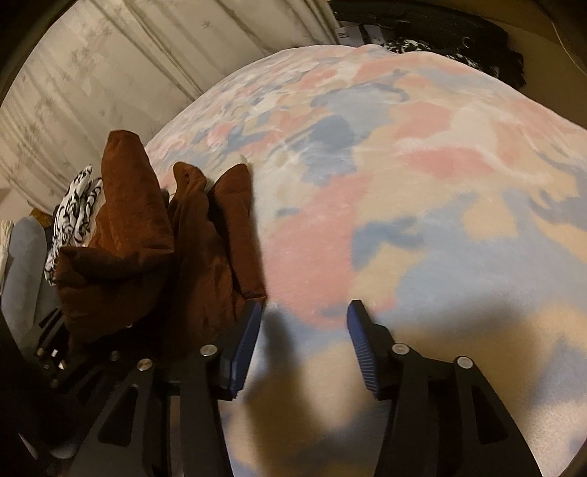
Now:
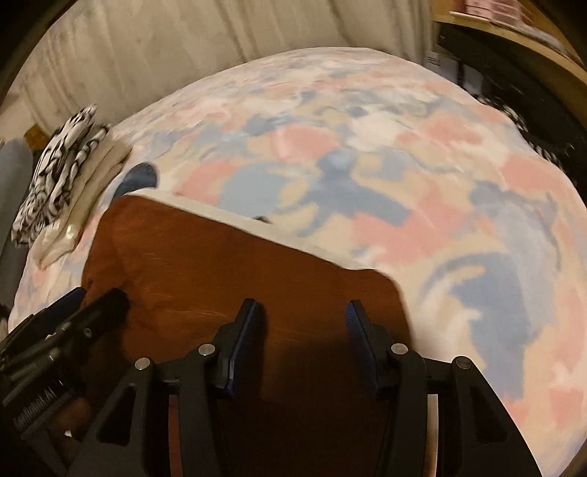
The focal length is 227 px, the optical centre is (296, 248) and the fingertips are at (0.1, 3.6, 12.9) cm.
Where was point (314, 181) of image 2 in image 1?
[224, 146]
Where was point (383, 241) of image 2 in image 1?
[251, 150]
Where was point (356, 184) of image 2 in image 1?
[244, 136]
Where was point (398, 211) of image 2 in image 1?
[262, 134]
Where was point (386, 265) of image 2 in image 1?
[249, 159]
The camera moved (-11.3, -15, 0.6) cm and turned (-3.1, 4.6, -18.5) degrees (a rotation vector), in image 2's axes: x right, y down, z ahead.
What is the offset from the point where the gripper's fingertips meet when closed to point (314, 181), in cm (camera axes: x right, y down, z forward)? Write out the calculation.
Same point in image 1: (224, 146)
Lens distortion: too large to triangulate
Estimated depth ≈ 28.1 cm
Right of the camera ≈ 2.3 cm
Down from the camera ≈ -8.5 cm
From the fingertips = (right, down, depth) - fingertips = (2.3, -8.5, 28.1) - (0.1, 3.6, 12.9) = (2.2, -12.1, 15.2) cm
Would the fingertips close on that exact spot? no
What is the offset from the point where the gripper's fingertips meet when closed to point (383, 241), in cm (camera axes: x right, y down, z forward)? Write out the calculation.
Same point in image 1: (251, 150)
Lens distortion: too large to triangulate
Estimated depth ≈ 21.5 cm
Right of the camera ≈ 8.7 cm
Down from the camera ≈ -0.6 cm
From the fingertips = (right, down, depth) - fingertips = (8.7, -0.6, 21.5) - (0.1, 3.6, 12.9) = (8.6, -4.2, 8.6) cm
Would the fingertips close on that exact spot? no
